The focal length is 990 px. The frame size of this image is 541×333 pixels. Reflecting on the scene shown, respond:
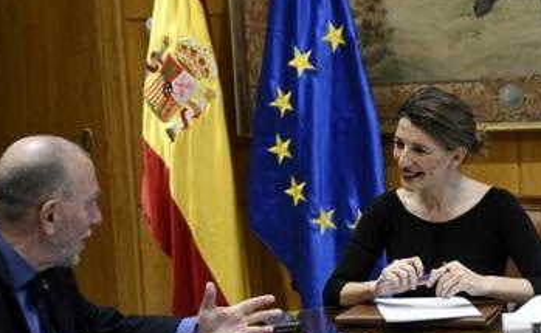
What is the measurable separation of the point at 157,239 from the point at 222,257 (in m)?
0.27

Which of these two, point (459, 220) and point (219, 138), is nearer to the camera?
point (459, 220)

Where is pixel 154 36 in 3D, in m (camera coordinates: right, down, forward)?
(-0.46, -0.51, 3.91)

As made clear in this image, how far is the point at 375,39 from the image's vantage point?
3906 millimetres

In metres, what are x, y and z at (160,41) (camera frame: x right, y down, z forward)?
(-0.43, -0.49, 3.89)

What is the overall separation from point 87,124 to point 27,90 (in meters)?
0.33

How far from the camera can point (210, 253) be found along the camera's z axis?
3.89 m

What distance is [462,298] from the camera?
2.52 m

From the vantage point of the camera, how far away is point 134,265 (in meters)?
4.29

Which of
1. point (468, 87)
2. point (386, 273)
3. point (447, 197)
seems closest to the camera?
point (386, 273)

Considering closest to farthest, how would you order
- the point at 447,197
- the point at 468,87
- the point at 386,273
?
the point at 386,273
the point at 447,197
the point at 468,87

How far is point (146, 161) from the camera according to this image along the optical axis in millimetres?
3907

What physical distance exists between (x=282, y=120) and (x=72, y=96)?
3.32 feet

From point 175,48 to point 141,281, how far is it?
3.50 feet

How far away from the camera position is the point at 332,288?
2.79 m

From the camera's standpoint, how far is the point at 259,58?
4064 mm

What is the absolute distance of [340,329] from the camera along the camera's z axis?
2.32 m

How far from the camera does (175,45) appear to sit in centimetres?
388

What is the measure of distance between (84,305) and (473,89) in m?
2.04

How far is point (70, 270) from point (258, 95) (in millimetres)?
1793

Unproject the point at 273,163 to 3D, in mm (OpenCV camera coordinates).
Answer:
(12, -12, 3859)

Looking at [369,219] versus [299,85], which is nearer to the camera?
[369,219]

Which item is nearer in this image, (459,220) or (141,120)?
(459,220)
